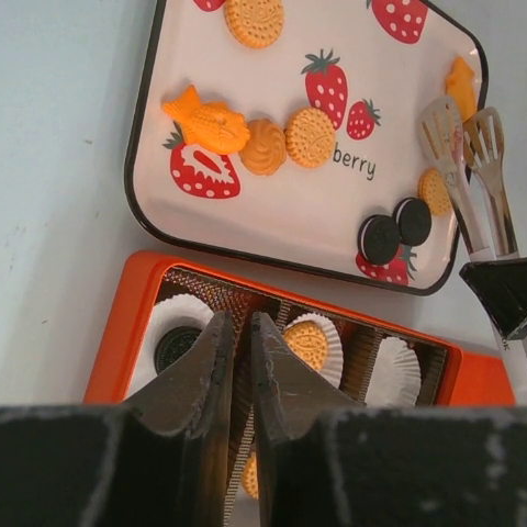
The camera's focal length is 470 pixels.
Query: nearest to the jaws — the golden round cookie at column 310, row 129 or the strawberry tray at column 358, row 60? Tell me briefly.
Result: Closer one's the golden round cookie.
